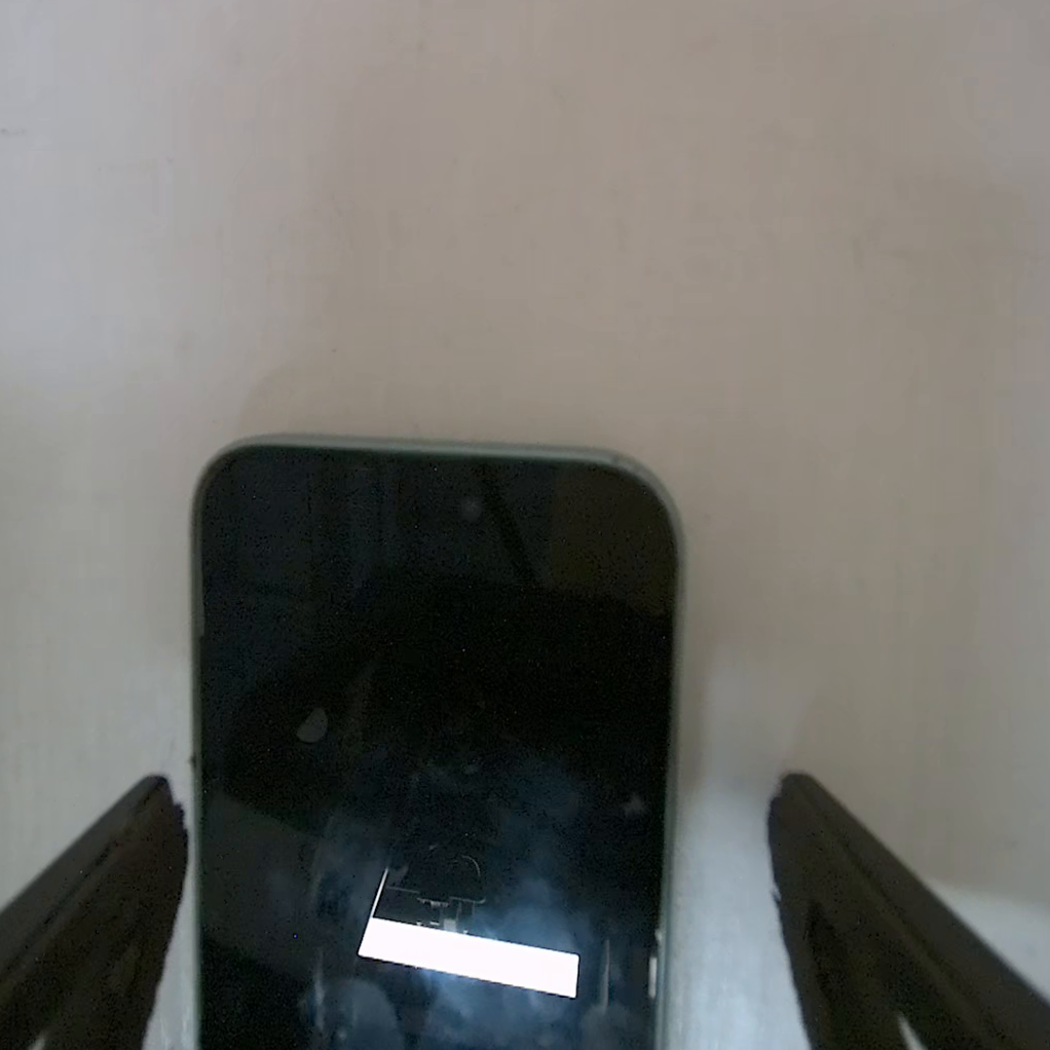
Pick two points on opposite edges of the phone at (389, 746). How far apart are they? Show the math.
True size ≈ 7.1 cm
Edges: (196, 746), (671, 746)
Size in pixels = 671 - 196 = 475 px
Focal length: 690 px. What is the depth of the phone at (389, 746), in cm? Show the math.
Distance = focal length × true size / size in pixels = 690 × 7.1 / 475 = 10.3 cm
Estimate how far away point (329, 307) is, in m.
0.107
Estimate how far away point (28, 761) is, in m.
0.120
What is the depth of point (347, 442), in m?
0.104
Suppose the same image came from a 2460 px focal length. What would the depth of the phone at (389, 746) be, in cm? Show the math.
Distance = focal length × true size / size in pixels = 2460 × 7.1 / 475 = 36.8 cm
